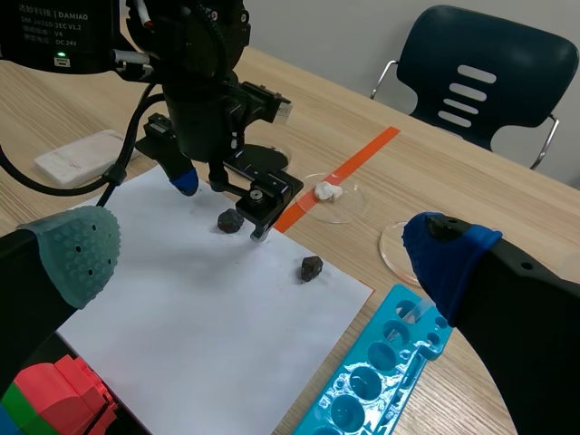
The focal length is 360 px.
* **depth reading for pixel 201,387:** 26.9 cm
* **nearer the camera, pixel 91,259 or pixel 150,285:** pixel 91,259
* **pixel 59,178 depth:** 38.6 cm
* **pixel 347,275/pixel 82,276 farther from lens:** pixel 347,275
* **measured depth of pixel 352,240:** 40.0 cm
